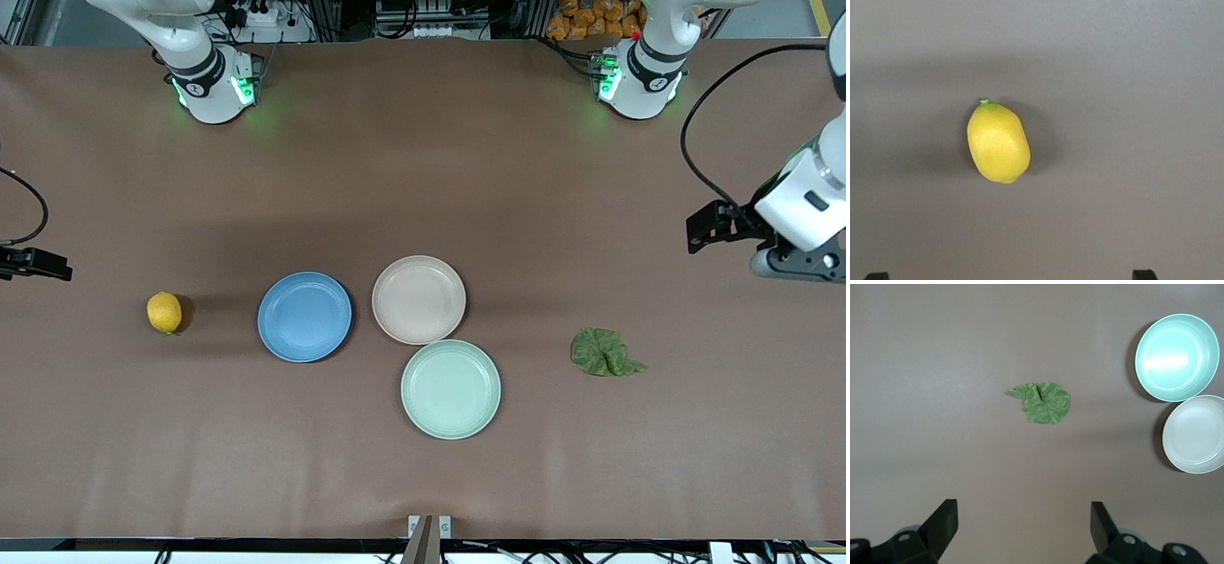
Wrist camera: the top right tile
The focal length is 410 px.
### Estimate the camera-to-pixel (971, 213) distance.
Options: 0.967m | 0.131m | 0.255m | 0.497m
0.497m

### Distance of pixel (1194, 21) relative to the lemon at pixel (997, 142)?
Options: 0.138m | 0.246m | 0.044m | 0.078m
0.246m

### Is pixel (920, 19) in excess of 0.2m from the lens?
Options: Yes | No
Yes

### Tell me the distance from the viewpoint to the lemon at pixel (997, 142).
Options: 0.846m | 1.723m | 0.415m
0.415m

